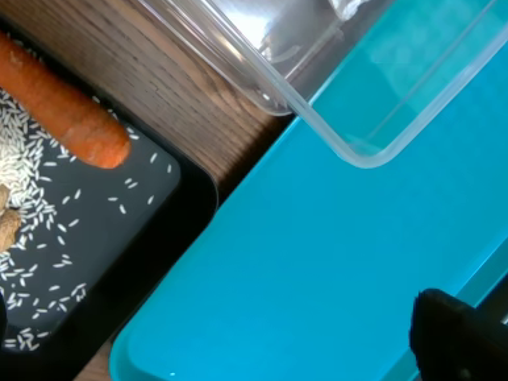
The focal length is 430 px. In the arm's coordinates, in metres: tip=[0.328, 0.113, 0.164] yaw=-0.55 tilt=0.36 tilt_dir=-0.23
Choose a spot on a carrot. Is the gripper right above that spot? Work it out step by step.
Carrot: at (69, 114)
Where the gripper would land: (115, 129)
Offset right in the image ≈ -0.022 m
Offset up in the image ≈ 0.010 m
Image right, in the arm's axes = (cos(yaw), sin(yaw)) = (cos(-0.55), sin(-0.55)) = (0.853, -0.523)
Image up, in the arm's axes = (-sin(yaw), cos(yaw)) = (0.523, 0.853)
Move = offset right × image right + offset up × image up = -0.022 × (0.853, -0.523) + 0.010 × (0.523, 0.853) = (-0.014, 0.020) m
Goal = tip + move = (0.328, 0.113) + (-0.014, 0.020) = (0.314, 0.133) m
Length of the move = √((-0.014)² + 0.020²) = 0.024 m
Lined up (within 0.02 m)? 0.024 ≥ 0.02, so no
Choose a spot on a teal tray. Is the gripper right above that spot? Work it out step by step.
Teal tray: at (277, 310)
Where the gripper would land: (115, 129)
Offset right in the image ≈ 0.120 m
Offset up in the image ≈ -0.169 m
Image right, in the arm's axes = (cos(yaw), sin(yaw)) = (cos(-0.55), sin(-0.55)) = (0.853, -0.523)
Image up, in the arm's axes = (-sin(yaw), cos(yaw)) = (0.523, 0.853)
Move = offset right × image right + offset up × image up = 0.120 × (0.853, -0.523) + (-0.169) × (0.523, 0.853) = (0.014, -0.207) m
Goal = tip + move = (0.328, 0.113) + (0.014, -0.207) = (0.342, -0.094) m
Length of the move = √(0.014² + (-0.207)²) = 0.207 m
Lined up (within 0.02 m)? 0.207 ≥ 0.02, so no
